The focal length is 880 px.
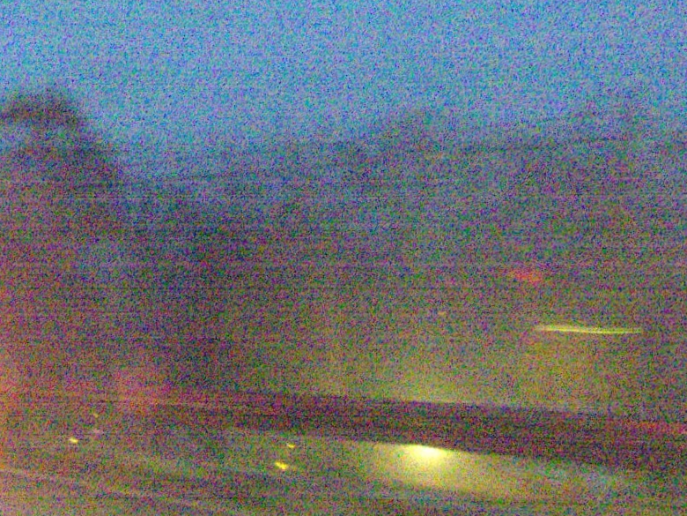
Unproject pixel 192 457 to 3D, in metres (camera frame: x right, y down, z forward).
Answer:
(-11.30, 14.53, 64.76)

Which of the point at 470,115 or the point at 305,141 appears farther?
the point at 305,141

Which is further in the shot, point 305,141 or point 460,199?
point 460,199

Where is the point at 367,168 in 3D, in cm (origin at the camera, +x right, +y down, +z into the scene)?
(114, -467, 4889)

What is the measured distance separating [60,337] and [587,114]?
99.0ft

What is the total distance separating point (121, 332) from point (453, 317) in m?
31.7

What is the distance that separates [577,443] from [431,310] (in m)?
48.1

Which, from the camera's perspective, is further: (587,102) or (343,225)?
(343,225)

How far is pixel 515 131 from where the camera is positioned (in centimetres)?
4910

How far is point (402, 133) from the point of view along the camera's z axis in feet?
166

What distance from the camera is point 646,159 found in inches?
2083

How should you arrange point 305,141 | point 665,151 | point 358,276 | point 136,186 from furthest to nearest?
point 305,141 → point 665,151 → point 358,276 → point 136,186

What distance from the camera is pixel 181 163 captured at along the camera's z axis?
6037cm

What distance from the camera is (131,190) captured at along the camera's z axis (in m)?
33.0

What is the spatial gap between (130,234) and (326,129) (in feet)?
96.5

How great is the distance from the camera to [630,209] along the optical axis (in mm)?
50882

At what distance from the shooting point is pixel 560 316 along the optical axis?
4831 centimetres

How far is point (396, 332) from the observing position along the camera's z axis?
47.5 meters

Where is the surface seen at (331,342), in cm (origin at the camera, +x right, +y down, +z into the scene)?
(-75, 453, 4887)

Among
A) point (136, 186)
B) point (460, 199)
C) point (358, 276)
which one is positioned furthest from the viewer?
point (460, 199)

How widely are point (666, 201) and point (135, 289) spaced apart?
1281 inches

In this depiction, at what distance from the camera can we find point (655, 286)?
46917 millimetres

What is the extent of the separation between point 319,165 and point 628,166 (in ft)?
52.5
